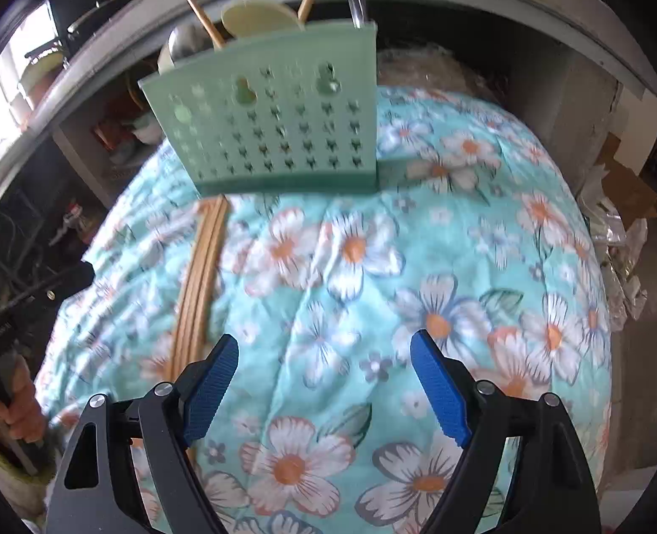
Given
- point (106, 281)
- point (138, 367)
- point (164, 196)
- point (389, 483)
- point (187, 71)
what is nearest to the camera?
point (389, 483)

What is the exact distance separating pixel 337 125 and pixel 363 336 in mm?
144

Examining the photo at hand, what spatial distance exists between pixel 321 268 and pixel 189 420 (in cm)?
12.9

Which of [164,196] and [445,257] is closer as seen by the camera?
[445,257]

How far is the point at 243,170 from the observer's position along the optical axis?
0.211 meters

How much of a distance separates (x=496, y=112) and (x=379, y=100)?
7.23 inches

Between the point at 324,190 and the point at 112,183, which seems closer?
the point at 324,190

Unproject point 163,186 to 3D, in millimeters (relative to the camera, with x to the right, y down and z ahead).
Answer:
(-198, -98, 256)

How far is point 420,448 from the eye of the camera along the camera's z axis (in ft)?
0.357

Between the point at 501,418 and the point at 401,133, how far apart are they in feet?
0.879

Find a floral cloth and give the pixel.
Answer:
[452,243]

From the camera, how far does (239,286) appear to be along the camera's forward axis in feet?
0.581

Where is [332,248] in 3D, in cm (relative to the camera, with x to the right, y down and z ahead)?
(0.3, -1.3, 18.0)

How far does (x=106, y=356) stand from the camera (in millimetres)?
154

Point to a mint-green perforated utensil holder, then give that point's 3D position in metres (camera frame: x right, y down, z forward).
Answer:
(274, 130), at (-0.040, -0.104, 0.174)

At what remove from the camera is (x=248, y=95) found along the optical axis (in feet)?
0.484

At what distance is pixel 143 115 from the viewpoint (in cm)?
53.4

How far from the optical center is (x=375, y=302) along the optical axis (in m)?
0.155

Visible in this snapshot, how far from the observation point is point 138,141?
63.8 centimetres
